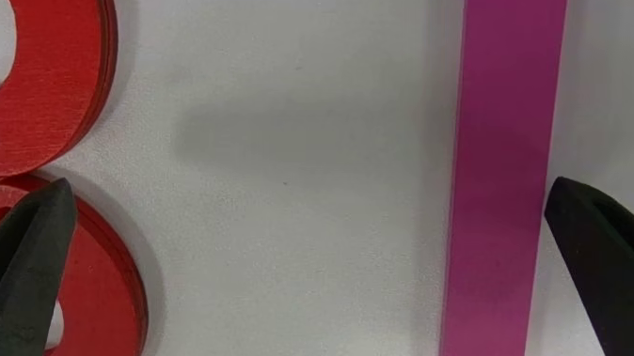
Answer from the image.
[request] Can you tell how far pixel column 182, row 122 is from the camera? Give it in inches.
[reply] 5.4 in or so.
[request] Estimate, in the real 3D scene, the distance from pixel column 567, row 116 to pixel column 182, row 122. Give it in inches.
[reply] Looks like 3.2 in.
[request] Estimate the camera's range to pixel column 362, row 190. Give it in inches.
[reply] Roughly 5.4 in.
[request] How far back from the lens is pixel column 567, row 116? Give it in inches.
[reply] Its depth is about 5.0 in.
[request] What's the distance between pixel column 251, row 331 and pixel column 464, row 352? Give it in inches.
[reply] My estimate is 2.0 in.
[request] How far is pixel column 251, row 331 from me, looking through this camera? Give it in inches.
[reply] I'd say 5.9 in.
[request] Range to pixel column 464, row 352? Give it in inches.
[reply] 5.4 in, roughly.
